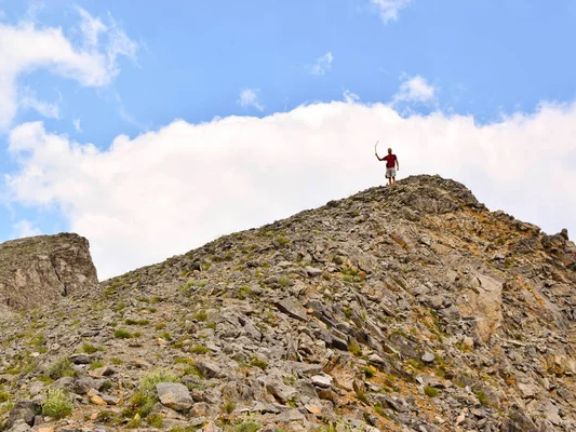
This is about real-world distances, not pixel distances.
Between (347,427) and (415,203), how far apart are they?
2103 cm

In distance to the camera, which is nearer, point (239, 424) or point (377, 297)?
point (239, 424)

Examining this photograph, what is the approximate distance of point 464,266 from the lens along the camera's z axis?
27440mm

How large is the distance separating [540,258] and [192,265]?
18851 mm

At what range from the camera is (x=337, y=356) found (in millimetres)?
17091

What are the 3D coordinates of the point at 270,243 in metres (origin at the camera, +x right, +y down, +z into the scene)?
(-0.85, 1.36, 27.59)

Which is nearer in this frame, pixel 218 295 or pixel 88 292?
pixel 218 295

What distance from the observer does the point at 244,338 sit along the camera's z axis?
1658 centimetres

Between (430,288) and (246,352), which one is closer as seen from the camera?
(246,352)

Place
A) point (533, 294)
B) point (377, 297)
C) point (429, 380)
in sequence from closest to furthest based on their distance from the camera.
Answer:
point (429, 380), point (377, 297), point (533, 294)

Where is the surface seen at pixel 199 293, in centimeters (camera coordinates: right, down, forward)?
(-335, 293, 2129)

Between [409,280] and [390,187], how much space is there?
1119 cm

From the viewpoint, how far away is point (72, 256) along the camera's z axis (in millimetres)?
59132

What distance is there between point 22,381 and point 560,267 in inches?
1088

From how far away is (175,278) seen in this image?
2627 centimetres

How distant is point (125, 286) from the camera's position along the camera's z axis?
1137 inches

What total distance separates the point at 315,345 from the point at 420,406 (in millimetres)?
3647

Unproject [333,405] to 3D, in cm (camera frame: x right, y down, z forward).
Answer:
(117, 488, 1443)

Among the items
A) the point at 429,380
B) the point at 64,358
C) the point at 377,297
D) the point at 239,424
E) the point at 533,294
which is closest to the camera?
the point at 239,424

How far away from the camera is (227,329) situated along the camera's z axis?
16914mm

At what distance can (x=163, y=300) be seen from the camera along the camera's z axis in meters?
21.3

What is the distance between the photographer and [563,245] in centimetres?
3233

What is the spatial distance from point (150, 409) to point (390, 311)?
483 inches
